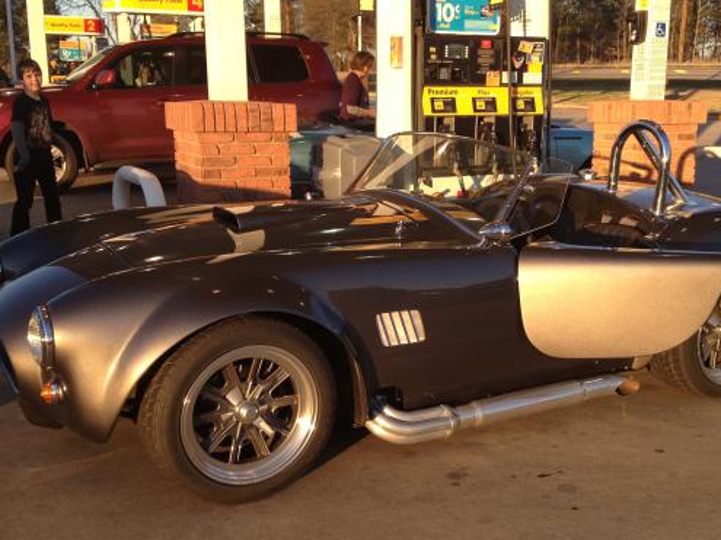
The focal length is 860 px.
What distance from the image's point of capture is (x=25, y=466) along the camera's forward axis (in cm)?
371

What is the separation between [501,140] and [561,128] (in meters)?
2.00

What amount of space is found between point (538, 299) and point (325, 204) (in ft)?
4.10

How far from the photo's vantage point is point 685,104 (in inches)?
314

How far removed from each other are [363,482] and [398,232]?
1.10 metres

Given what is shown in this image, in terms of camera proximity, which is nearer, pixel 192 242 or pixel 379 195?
pixel 192 242

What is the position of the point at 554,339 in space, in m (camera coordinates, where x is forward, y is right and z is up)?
(3.84, 0.87, -0.31)

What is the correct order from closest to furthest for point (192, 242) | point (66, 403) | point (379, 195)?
1. point (66, 403)
2. point (192, 242)
3. point (379, 195)

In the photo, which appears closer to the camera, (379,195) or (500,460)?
(500,460)

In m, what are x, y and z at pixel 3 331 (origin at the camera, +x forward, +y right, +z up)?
(3.42, -1.40, -0.24)

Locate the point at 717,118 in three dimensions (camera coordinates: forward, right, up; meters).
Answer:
(23.43, 9.69, 4.11)

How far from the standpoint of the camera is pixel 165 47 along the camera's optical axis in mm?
11945

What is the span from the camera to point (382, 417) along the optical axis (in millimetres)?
3490

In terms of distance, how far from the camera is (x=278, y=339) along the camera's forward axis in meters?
3.29

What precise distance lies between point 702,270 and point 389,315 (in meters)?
1.55

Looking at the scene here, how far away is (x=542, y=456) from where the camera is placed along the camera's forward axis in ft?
12.6

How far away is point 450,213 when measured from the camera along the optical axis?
13.2 ft

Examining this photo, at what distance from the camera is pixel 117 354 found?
3.08 meters

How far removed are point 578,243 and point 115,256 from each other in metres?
2.19

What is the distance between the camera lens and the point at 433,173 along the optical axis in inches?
176

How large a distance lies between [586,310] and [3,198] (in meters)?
9.23

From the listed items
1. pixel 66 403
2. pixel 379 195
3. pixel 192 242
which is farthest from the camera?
pixel 379 195
